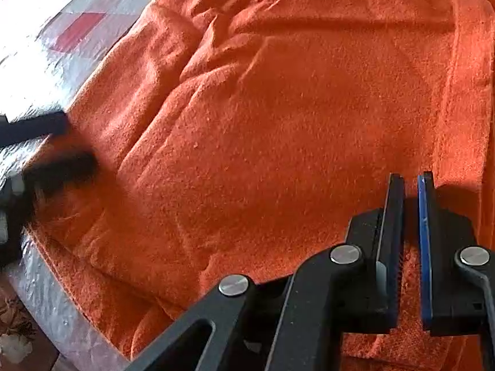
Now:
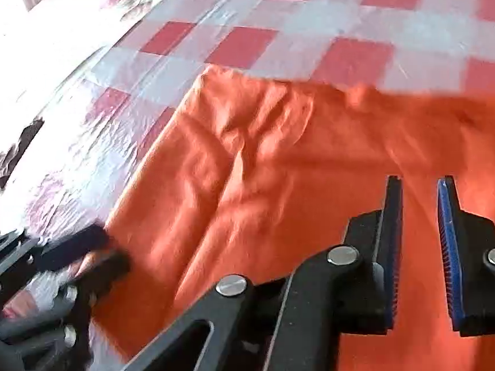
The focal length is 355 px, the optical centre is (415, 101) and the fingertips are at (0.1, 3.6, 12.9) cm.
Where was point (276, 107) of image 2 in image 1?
out of view
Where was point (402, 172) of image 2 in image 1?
[387, 30]
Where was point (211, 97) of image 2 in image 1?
out of view
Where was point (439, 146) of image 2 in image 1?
[426, 10]
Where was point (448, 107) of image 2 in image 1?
out of view
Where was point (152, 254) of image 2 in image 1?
[103, 134]
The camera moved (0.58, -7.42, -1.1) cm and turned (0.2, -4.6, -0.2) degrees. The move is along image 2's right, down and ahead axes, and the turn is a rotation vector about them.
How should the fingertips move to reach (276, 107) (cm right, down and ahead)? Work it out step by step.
In image 1: out of view, so can't triangulate
Depth by eye ~ 21.0 cm
Right of the camera ~ -8.7 cm
Down from the camera ~ 0.4 cm
Offset = (right, down, depth) - fingertips = (-8.7, 0.4, 21.0) - (0.1, 3.6, 12.9) = (-8.8, -3.2, 8.1) cm
Would closing now pinch that exact spot? no
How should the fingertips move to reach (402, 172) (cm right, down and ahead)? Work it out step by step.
In image 1: (387, 30)
Lens distortion: small
With the camera's turn undone = (387, 30) rotated by (-0.2, 4.6, 0.2) degrees = (416, 31)
Shift in y = 31 - 172 = -141 px
Pixels from centre = 31 - 101 = -70 px
Depth = (focal length * move down - pixels from centre * move ahead) / shift = (355 * (-7.42) - (-70) * (-1.1)) / (-141) = (-2634.1 - 77) / (-141) = -2711.1 / (-141) = 19.2 cm
Right of the camera = (x - centre x) * depth / focal length = (402 - 415) * 19.2 / 355 = -0.7 cm
Down from the camera = (y - centre y) * depth / focal length = (172 - 101) * 19.2 / 355 = 3.8 cm
Offset = (right, down, depth) - fingertips = (-0.7, 3.8, 19.2) - (0.1, 3.6, 12.9) = (-0.8, 0.2, 6.3) cm
Would closing now pinch that exact spot? no
